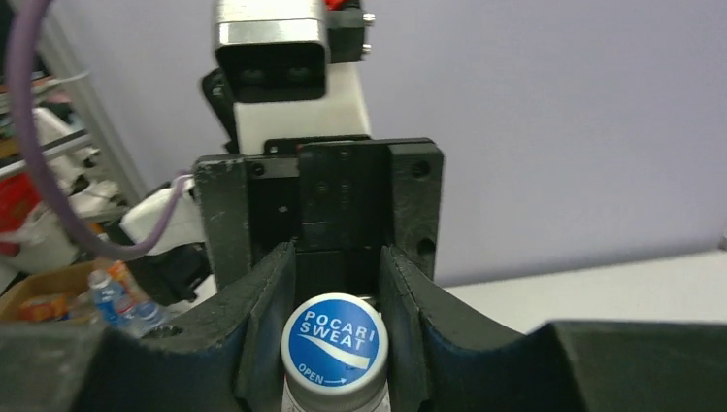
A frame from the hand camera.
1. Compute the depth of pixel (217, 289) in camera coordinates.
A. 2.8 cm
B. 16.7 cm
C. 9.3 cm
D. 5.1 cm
B
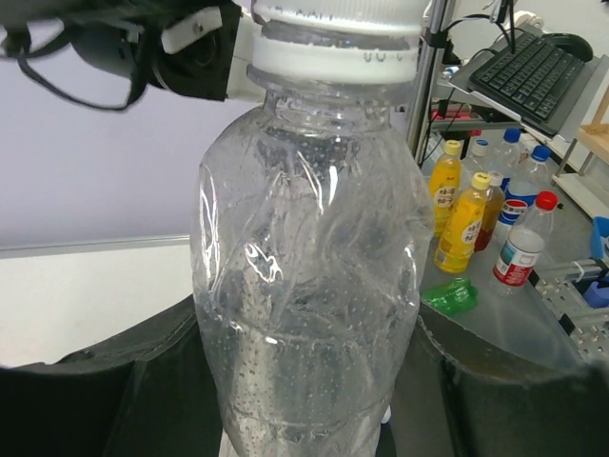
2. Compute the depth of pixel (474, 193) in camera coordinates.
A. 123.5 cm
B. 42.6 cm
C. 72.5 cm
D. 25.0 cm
C
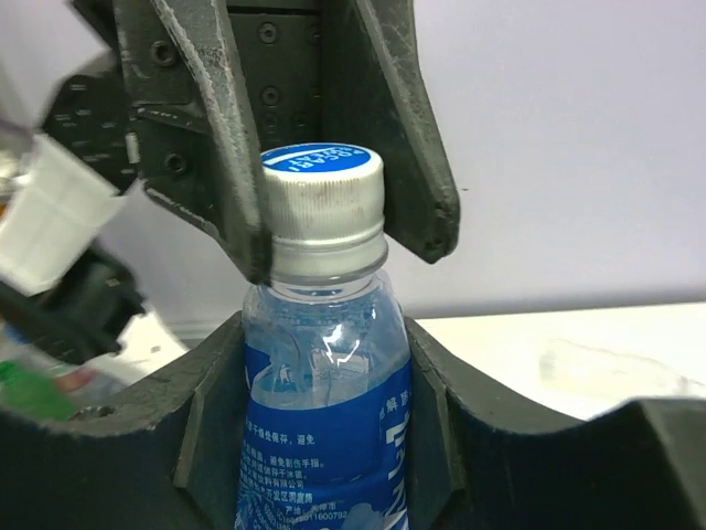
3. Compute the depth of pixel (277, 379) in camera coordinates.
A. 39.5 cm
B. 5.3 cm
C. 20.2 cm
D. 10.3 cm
D
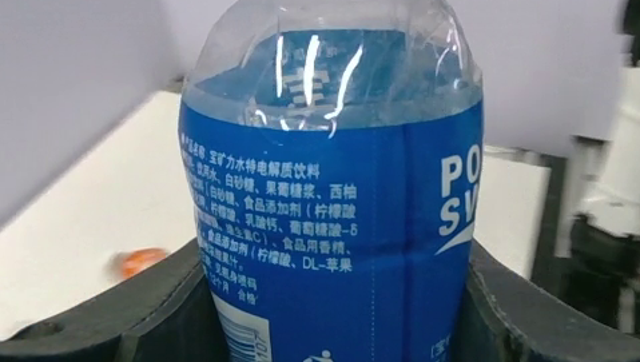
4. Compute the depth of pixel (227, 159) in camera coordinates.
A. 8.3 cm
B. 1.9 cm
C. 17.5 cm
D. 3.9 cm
A
